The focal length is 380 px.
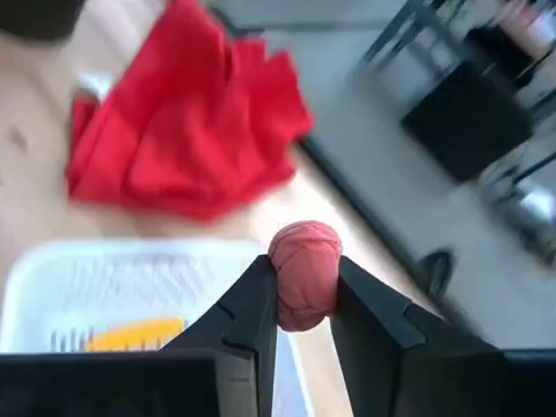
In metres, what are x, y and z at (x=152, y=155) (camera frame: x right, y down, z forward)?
(-0.115, -0.048, 0.343)

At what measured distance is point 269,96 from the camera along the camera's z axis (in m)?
0.437

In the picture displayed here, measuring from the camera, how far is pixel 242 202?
37.2cm

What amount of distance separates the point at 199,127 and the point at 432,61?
2.493 metres

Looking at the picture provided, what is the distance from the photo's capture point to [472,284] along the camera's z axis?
170.7 centimetres

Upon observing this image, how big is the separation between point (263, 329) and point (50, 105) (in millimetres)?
354

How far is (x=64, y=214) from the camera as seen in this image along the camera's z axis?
11.38 inches

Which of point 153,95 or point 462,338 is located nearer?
point 462,338

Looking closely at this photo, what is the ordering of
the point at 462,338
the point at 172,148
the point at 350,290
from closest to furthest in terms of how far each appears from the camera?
1. the point at 462,338
2. the point at 350,290
3. the point at 172,148

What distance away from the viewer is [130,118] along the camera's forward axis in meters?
0.357

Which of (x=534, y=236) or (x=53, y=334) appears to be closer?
(x=53, y=334)

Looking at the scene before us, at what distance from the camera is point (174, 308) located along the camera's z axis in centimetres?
28.3

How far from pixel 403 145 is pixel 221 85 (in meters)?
1.915

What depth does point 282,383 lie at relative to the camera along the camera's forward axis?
9.25 inches

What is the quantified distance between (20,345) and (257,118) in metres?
0.294

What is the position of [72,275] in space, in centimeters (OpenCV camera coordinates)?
(-12.7, 4.1, 23.1)

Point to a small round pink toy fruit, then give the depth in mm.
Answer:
(305, 276), 94 mm

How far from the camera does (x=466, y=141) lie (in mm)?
2055
